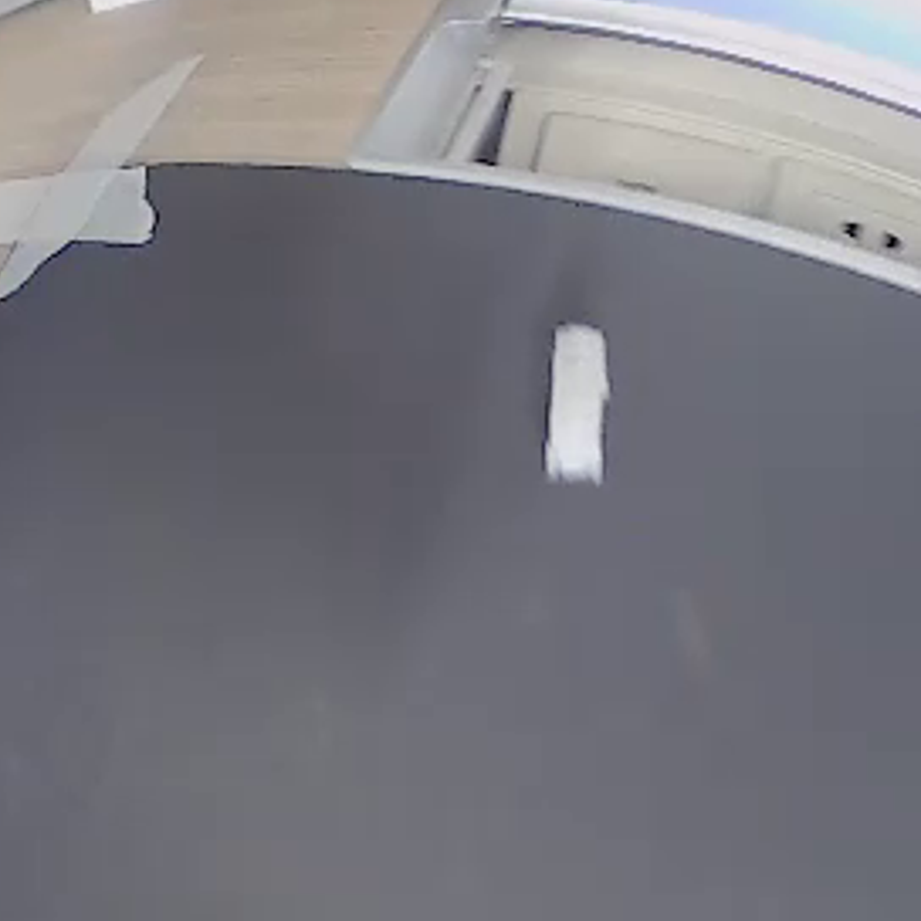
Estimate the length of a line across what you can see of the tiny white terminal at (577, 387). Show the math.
Real size: about 3.5 cm
Endpoints: (572, 483), (581, 327)
Apparent size = sqrt((581 - 572)^2 + (483 - 327)^2) = 156 px
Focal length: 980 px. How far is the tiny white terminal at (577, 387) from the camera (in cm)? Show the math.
Distance = focal length * real size / apparent size = 980 * 3.5 / 156 = 22.0 cm
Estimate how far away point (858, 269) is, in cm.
23.4
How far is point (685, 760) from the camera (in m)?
0.199
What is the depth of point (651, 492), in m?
0.214
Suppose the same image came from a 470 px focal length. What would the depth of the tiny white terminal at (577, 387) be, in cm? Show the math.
Distance = focal length * real size / apparent size = 470 * 3.5 / 156 = 10.5 cm
